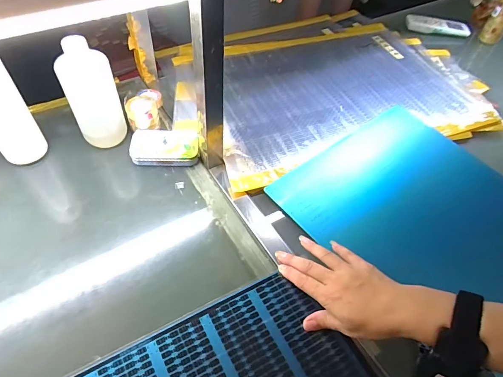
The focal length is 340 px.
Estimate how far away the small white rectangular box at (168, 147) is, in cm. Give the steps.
Edge pixels: (129, 147), (199, 147)
Real size ≈ 11.9 cm
Size in pixels = 199 − 129 = 70 px
Depth = focal length × real size / size in pixels = 340 × 11.9 / 70 = 57.8 cm
